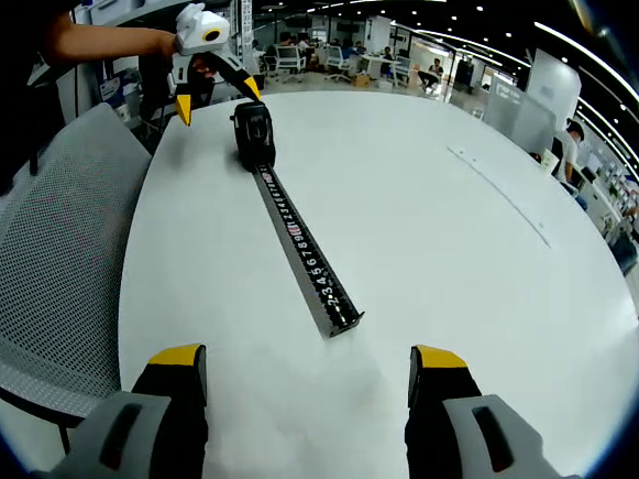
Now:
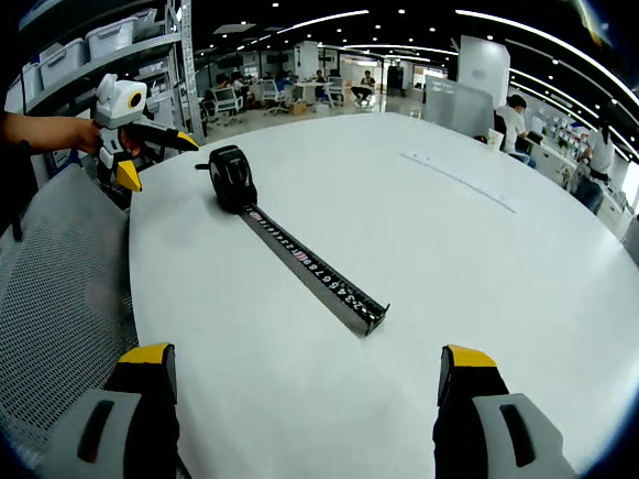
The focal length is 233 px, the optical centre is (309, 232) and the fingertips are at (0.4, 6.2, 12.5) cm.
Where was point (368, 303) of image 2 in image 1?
[344, 302]
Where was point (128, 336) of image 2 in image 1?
[117, 278]
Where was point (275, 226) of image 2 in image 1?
[282, 192]
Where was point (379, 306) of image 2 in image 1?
[354, 310]
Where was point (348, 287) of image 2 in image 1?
[329, 278]
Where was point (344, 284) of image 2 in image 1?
[327, 273]
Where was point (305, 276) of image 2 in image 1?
[290, 254]
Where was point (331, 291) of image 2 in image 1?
[310, 277]
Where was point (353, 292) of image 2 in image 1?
[333, 285]
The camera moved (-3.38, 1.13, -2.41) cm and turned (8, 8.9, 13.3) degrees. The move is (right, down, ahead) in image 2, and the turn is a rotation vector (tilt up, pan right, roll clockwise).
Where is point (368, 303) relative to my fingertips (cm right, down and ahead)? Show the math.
Same point in image 1: (344, 302)
Lens distortion: small
Without the rotation = (344, 302) rotated by (-8, -8.9, -13.3) degrees = (328, 331)
Disparity in x = 328 − 368 = -40 px
Pixels from centre = 328 − 309 = 19 px
Depth = (focal length × move right − pixels from centre × move ahead) / disparity = (233 × (-3.38) − 19 × (-2.41)) / (-40) = (-787.54 − (-45.79)) / (-40) = -741.75 / (-40) = 18.5 cm
Right of the camera ≈ 4.9 cm
Down from the camera ≈ 6.0 cm
From the fingertips = (right, down, depth) − fingertips = (4.9, 6.0, 18.5) − (0.4, 6.2, 12.5) = (4.5, -0.2, 6.0) cm
If I closed now, would that point be between the fingertips? no
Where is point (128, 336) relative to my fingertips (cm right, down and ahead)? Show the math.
Same point in image 1: (117, 278)
Lens distortion: too large to triangulate
Estimated depth ≈ 17.9 cm
Right of the camera ≈ -20.0 cm
Down from the camera ≈ 11.4 cm
From the fingertips = (right, down, depth) − fingertips = (-20.0, 11.4, 17.9) − (0.4, 6.2, 12.5) = (-20.4, 5.2, 5.4) cm
If I closed now, would that point be between the fingertips? no
